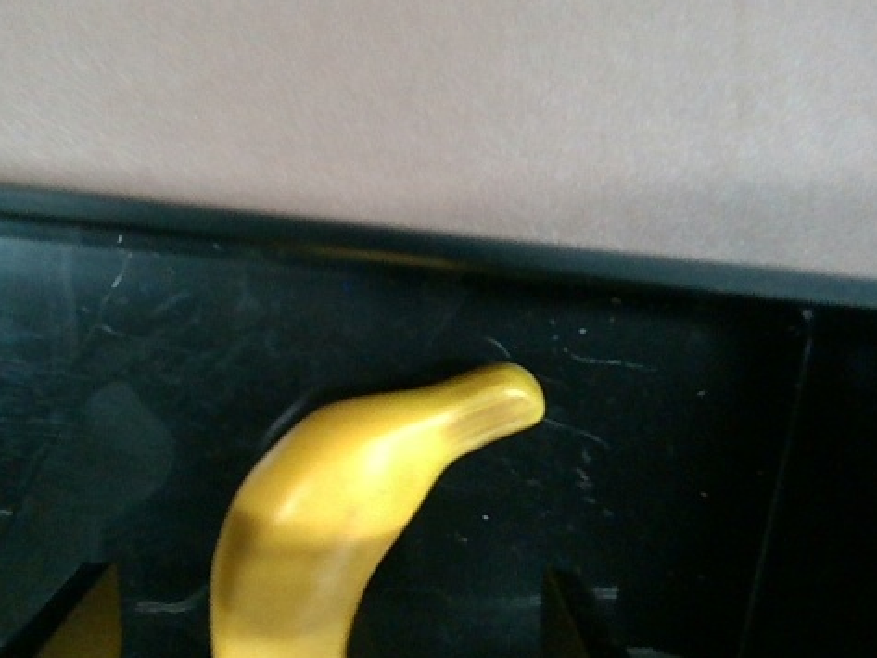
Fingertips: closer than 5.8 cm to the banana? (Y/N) Y.
